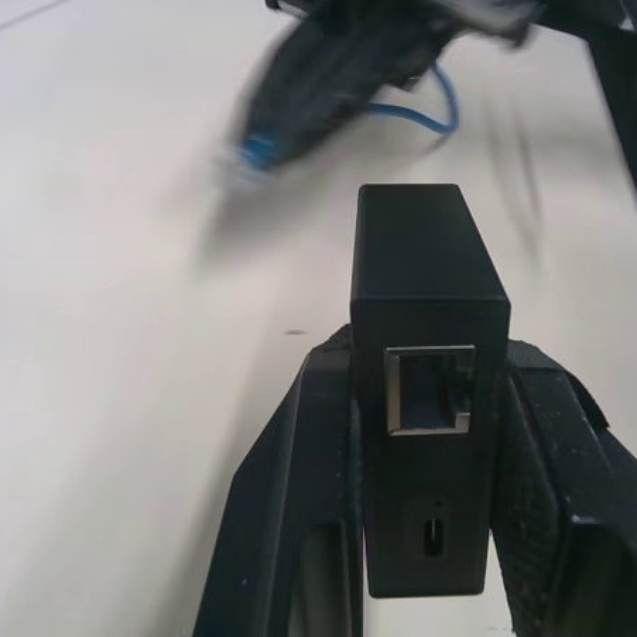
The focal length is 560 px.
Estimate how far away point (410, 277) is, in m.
0.075
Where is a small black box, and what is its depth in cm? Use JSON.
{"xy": [430, 305], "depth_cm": 7.0}
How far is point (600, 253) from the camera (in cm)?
27.3
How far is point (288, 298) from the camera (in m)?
0.208
